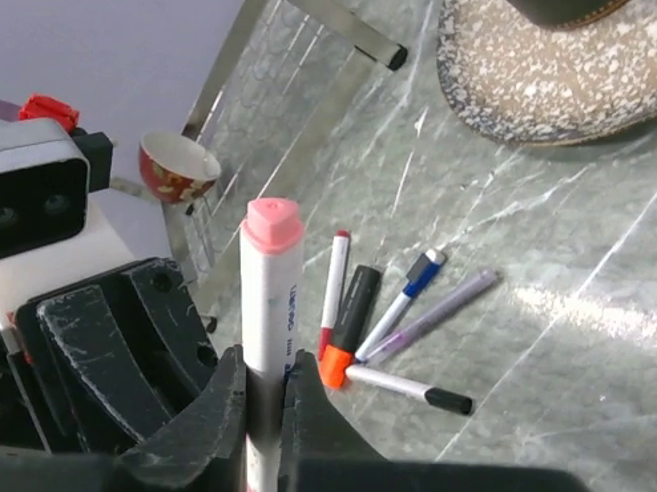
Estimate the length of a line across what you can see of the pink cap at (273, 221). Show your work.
Real size ~ 1.2 cm
Edge pixels: (273, 198), (273, 253)
Apparent size = 253 - 198 = 55 px
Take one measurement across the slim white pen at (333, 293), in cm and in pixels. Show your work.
Real size ~ 10.9 cm
Edge pixels: (326, 346), (342, 230)
Apparent size = sqrt((342 - 326)**2 + (346 - 230)**2) = 117 px
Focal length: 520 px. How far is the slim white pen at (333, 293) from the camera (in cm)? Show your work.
Distance = focal length * real size / apparent size = 520 * 10.9 / 117 = 48.4 cm
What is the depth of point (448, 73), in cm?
40.0
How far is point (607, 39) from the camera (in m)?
0.308
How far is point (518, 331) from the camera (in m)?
0.320
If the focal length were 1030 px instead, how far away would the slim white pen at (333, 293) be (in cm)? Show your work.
Distance = focal length * real size / apparent size = 1030 * 10.9 / 117 = 96.0 cm
